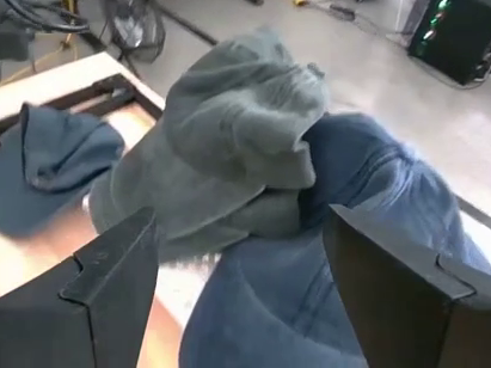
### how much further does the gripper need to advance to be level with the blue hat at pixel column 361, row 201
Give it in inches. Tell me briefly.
That'd be 5.1 inches.

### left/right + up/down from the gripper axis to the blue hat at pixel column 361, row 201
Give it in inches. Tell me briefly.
The gripper should go 3.4 inches right and 2.5 inches down.

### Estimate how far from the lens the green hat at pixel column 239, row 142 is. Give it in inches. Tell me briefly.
10.2 inches.

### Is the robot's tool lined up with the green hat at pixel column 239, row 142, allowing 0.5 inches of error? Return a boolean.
false

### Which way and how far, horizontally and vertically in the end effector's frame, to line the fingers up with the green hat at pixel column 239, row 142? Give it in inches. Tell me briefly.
Shift 0.3 inches right and 1.2 inches down.

